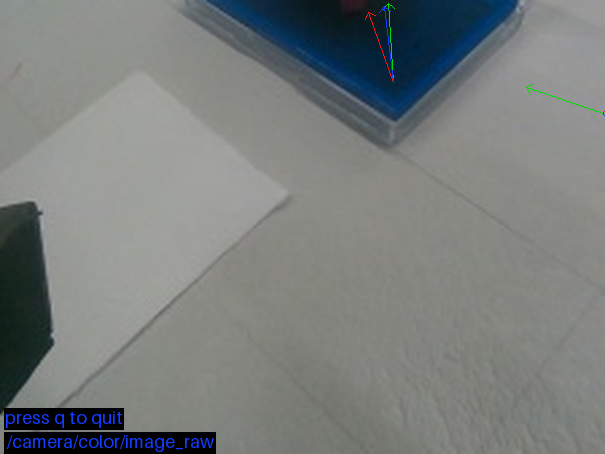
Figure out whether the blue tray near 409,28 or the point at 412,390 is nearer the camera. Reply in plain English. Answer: Of the point at 412,390 and the blue tray near 409,28, the one in front from the camera's view is the point at 412,390.
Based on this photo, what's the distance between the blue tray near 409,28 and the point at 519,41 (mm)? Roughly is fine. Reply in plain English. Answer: The distance of the blue tray near 409,28 from the point at 519,41 is about 51 millimeters.
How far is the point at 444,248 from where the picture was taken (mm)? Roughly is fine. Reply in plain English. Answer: The z-distance from the camera to the point at 444,248 is 212 millimeters.
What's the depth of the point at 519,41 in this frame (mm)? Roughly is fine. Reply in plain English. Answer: Relative to the camera, the point at 519,41 sits at a depth of 255 millimeters.
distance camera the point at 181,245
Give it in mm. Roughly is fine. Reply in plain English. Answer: From the viewpoint of this photo, the point at 181,245 is 225 millimeters away.
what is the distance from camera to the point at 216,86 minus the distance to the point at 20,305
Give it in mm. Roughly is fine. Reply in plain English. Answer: The additional distance from the camera to the point at 216,86, beyond the point at 20,305, is 180 millimeters.
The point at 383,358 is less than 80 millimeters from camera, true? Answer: no
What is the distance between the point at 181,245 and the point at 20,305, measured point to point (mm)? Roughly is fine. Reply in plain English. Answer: A string stretched from the point at 181,245 to the point at 20,305 would measure 144 millimeters.
